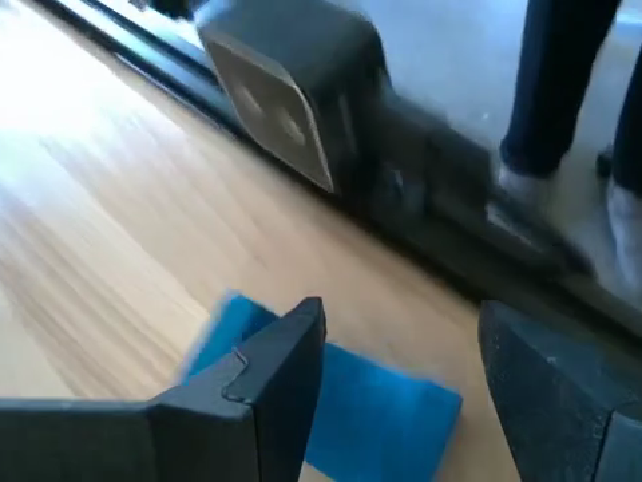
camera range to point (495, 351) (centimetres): 9
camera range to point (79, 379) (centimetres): 17
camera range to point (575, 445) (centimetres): 6
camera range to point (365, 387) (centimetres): 11
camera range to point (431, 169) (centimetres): 13
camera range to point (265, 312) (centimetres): 12
